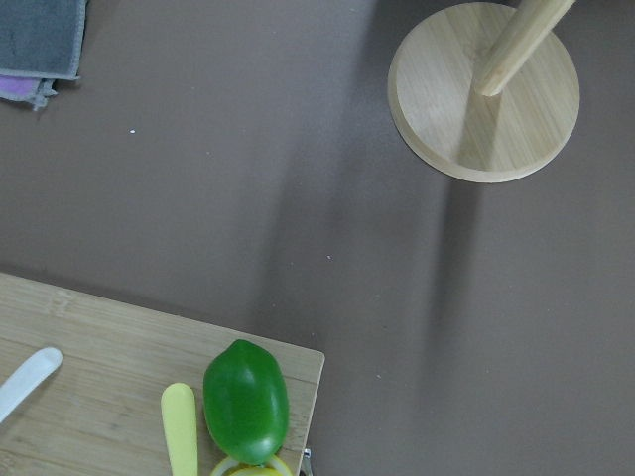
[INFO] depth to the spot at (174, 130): 14 inches
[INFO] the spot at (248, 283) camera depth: 13 inches
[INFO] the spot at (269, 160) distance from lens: 14 inches
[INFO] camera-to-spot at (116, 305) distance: 13 inches
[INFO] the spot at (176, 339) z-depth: 12 inches
